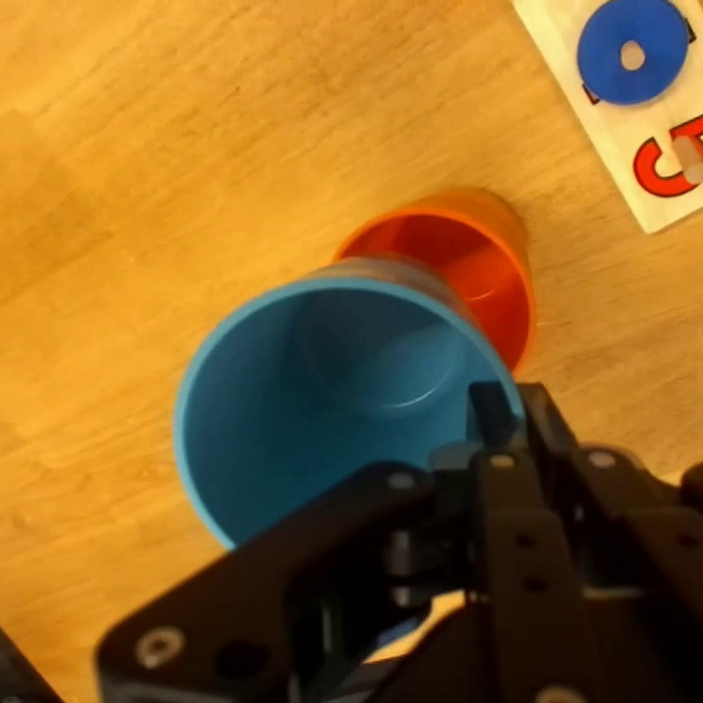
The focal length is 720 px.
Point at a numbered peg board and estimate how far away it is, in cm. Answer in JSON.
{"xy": [702, 110], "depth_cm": 26.7}
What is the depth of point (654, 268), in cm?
30.6
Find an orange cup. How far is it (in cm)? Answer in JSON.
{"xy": [459, 242], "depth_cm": 28.8}
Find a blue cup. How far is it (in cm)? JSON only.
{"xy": [333, 372], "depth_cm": 23.6}
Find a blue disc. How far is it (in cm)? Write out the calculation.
Location: (641, 81)
Edge pixels: (577, 52), (685, 52)
Apparent size = 685 - 577 = 108 px
True size ≈ 3.7 cm
Depth = focal length × true size / apparent size = 720 × 3.7 / 108 = 24.7 cm
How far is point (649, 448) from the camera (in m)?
0.34
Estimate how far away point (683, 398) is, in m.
0.33
